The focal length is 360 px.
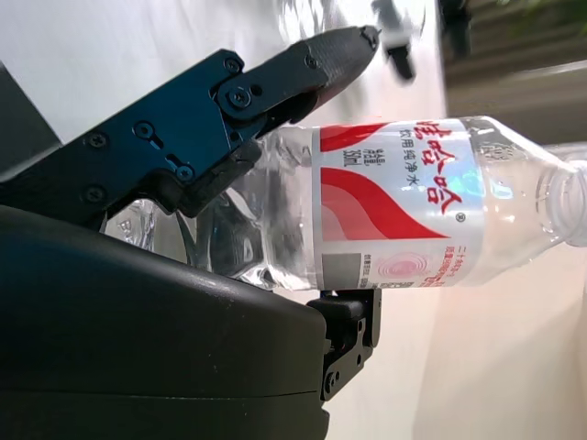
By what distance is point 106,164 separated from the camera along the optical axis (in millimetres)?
68

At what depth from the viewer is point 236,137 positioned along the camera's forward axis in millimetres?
81

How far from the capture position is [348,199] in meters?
0.099

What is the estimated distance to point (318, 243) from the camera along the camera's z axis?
0.102 m

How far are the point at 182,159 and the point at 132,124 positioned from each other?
0.011 meters

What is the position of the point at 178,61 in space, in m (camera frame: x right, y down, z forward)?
(-0.059, -0.076, 0.171)

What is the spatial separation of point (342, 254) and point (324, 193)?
0.060 feet

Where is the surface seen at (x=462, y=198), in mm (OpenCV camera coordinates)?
(44, -6, 98)

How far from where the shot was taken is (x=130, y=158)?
0.070m

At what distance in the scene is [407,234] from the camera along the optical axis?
0.100 m

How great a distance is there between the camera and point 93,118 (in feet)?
0.454

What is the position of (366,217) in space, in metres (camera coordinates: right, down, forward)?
(0.018, -0.001, 0.099)

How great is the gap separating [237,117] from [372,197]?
42 mm

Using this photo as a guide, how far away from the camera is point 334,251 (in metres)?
0.103

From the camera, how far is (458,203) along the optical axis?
3.85 inches

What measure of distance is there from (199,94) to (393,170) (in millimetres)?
54
